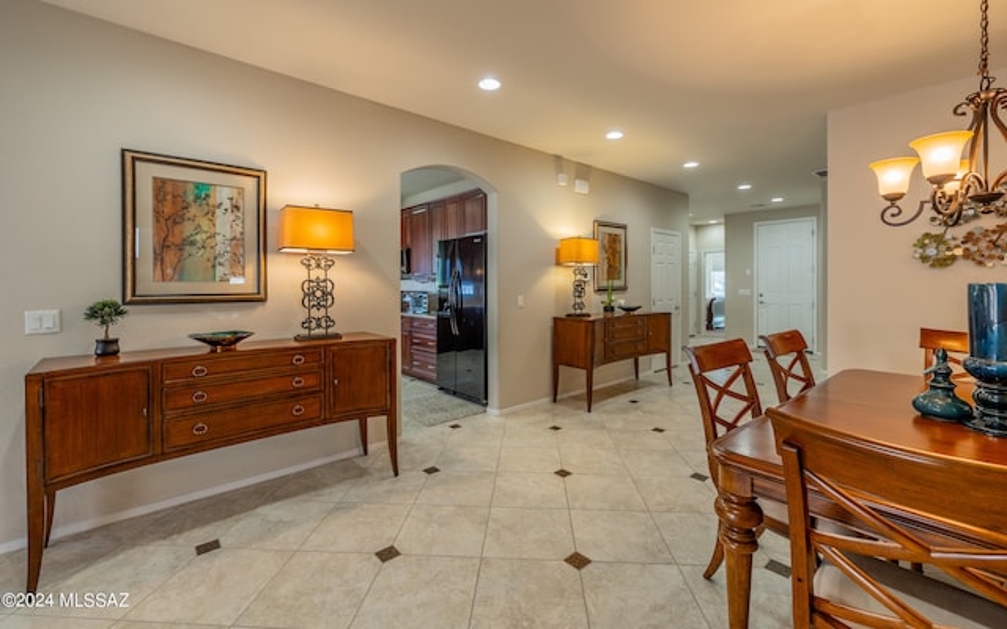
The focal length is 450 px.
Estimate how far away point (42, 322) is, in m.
2.19
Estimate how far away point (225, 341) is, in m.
2.44
